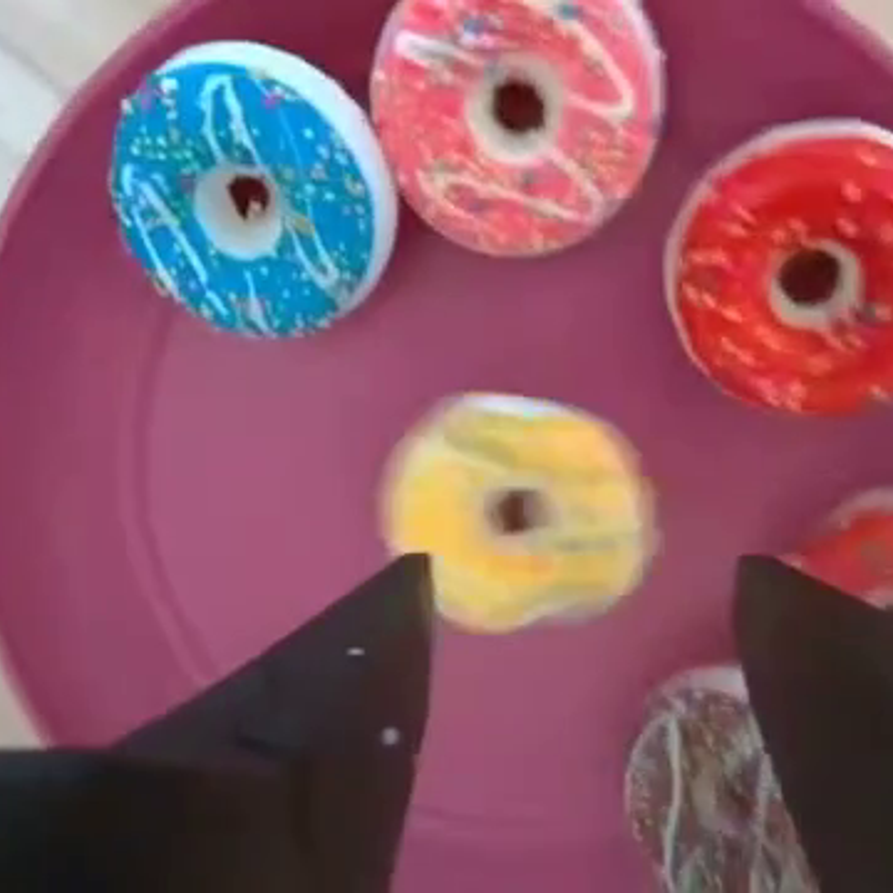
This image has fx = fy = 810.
Prompt: Is it accurate to tell a viewer of this photo that the white-frosted orange toy donut at (514, 85) sits on the left side of the red donut at (824, 244)?
Response: yes

Prompt: Measured horizontally, which is nearer the right border of the photo: the blue donut at (251, 177) or the yellow donut at (514, 484)?
Response: the yellow donut

Prompt: With x increasing to the right across the image, is the x-coordinate of the blue donut at (251, 177) less than that of the yellow donut at (514, 484)?
Response: yes

